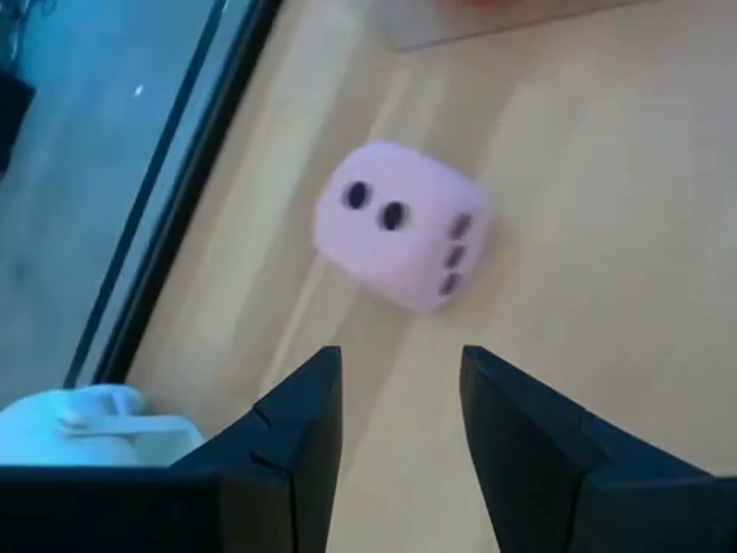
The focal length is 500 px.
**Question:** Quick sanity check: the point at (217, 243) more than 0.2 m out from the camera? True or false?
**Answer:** True

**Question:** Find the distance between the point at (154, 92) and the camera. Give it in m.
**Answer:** ~1.957 m

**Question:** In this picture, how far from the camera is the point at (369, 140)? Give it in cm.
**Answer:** ~39.2 cm

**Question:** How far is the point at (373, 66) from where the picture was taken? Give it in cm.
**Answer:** ~40.5 cm

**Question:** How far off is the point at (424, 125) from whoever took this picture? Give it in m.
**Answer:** ~0.376 m

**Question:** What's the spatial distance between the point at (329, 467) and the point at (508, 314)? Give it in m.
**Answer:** ~0.258 m

